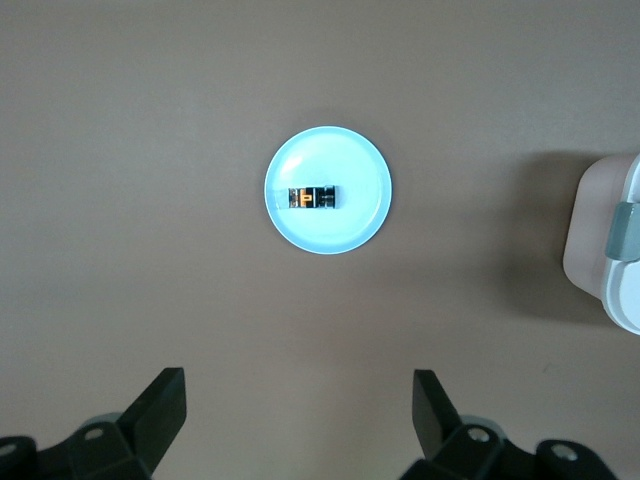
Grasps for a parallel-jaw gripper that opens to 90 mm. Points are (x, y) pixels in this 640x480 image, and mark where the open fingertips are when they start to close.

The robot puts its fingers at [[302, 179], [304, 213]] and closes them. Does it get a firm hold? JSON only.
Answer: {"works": true}

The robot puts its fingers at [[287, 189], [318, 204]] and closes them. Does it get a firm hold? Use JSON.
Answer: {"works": false, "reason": "finger_hits_object"}

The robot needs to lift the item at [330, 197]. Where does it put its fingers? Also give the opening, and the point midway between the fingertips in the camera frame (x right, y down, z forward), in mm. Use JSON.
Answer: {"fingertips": [[312, 180], [312, 213]], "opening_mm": 49, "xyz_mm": [-16, -70, 577]}

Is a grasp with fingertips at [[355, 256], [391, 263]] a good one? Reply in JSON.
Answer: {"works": false, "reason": "misses"}

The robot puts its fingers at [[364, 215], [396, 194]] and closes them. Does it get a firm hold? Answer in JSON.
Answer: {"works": false, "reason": "slips"}

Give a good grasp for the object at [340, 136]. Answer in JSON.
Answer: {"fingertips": [[361, 205], [399, 204]]}

